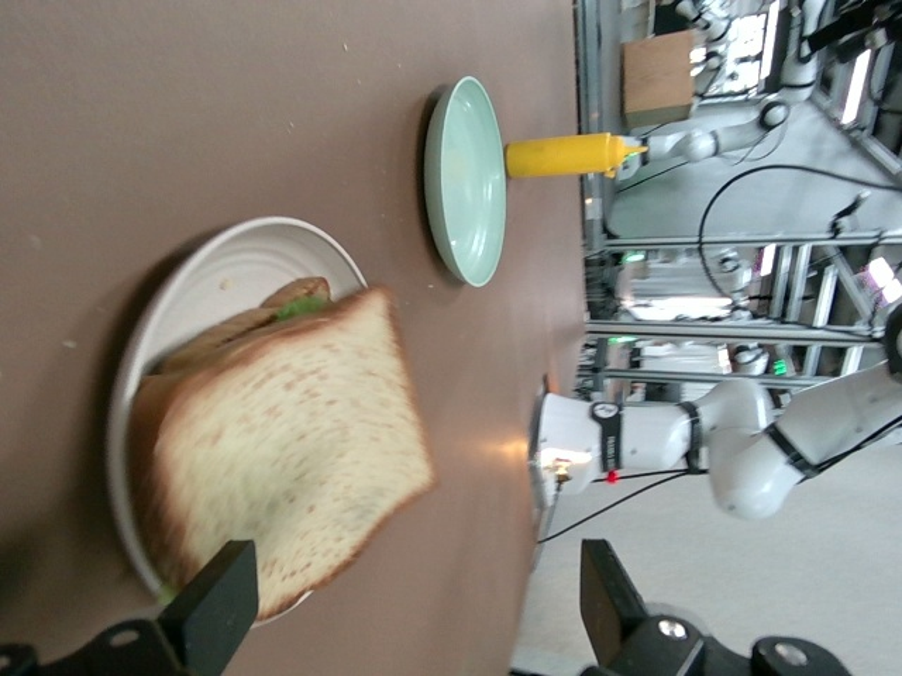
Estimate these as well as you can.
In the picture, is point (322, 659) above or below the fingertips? Below.
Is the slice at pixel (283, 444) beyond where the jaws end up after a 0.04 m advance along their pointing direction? Yes.
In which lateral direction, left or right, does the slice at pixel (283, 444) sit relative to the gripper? Left.
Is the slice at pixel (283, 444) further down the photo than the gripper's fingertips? No.
